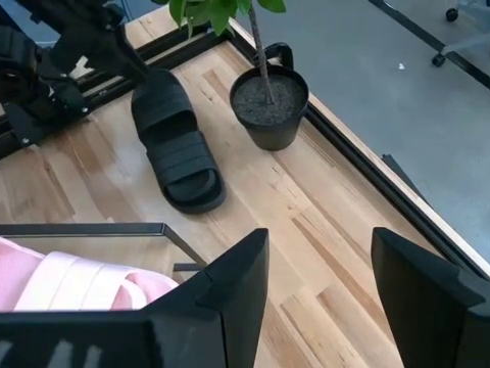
Panning a tight window horizontally from the black slide located at [190, 180] toward the pink slide located at [15, 280]: is that a pan to the left or right? -> Left.
If this photo were flipped left-to-right, would the black slide located at [190, 180] appear to the left or right of the pink slide located at [15, 280]? -> Left.
Which is nearer to bumping into the bottom border of the picture: the black slide located at [190, 180] or the pink slide located at [15, 280]? -> The pink slide.
